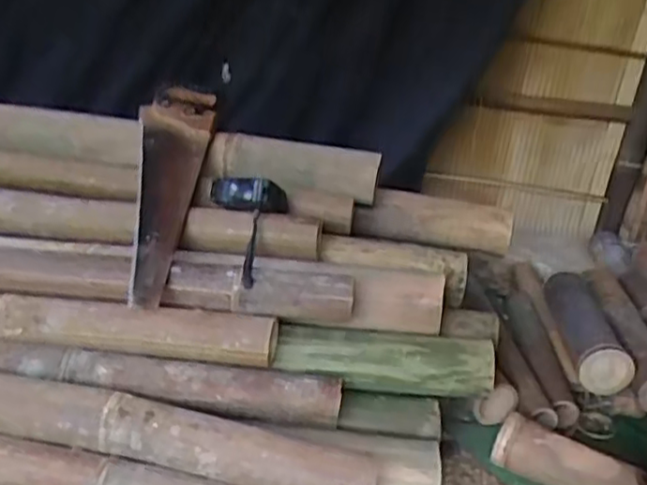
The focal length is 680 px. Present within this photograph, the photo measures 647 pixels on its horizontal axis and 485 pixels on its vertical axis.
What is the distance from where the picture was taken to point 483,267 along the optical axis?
4.719ft

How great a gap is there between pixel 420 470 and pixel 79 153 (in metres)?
0.66

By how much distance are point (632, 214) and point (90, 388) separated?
1.95 meters

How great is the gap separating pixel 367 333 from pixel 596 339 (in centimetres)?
46.6

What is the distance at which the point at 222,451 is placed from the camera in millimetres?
685

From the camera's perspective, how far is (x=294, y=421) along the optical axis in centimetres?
77.3

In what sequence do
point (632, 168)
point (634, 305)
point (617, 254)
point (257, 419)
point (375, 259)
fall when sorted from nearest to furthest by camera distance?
point (257, 419)
point (375, 259)
point (634, 305)
point (617, 254)
point (632, 168)

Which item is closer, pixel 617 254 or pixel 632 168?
pixel 617 254

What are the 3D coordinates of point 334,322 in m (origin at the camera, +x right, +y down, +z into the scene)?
(0.013, 0.099, 0.839)

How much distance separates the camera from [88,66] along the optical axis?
4.954 ft

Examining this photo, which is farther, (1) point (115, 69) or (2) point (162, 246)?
(1) point (115, 69)

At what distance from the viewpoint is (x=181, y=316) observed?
780 millimetres

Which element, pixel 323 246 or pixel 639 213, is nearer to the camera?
pixel 323 246

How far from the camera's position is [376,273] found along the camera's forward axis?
2.818 ft

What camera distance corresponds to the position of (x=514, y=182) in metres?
2.10

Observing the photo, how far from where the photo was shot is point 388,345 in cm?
83.7

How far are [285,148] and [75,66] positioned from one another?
74.3cm

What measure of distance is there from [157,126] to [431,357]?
0.52 m

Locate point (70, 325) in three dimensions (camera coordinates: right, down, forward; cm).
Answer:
(-29.1, 9.6, 78.6)

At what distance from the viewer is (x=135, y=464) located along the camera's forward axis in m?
0.70

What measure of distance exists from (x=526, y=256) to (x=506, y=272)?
5.9 centimetres

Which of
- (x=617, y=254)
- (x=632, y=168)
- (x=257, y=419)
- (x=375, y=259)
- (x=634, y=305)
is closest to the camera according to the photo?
(x=257, y=419)

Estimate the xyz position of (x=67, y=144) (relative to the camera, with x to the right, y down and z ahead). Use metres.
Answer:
(-0.377, -0.144, 1.005)
